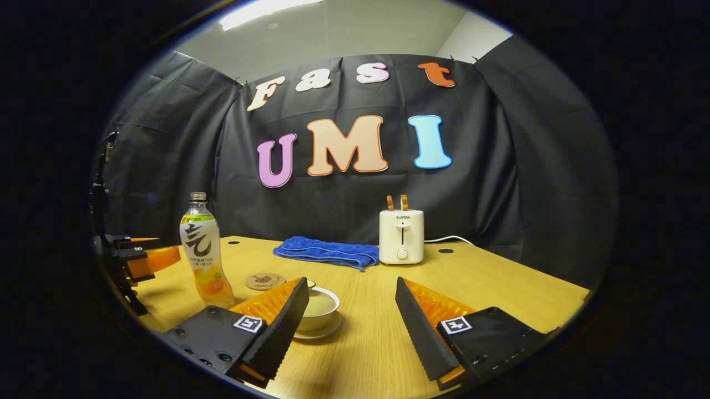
Which one is deeper in the image, the folded blue cloth located at (324, 252) or the spot at (314, 110)?
Answer: The spot at (314, 110)
What depth does the camera see the white toaster located at (401, 236) at, in inches?
Answer: 16.8 inches
Pick the farther one: the teacup located at (321, 306) or the spot at (264, 197).
Answer: The spot at (264, 197)
Give me the direct distance from the teacup located at (321, 306) to the spot at (391, 159). I need it in inches.
Answer: 28.0 inches
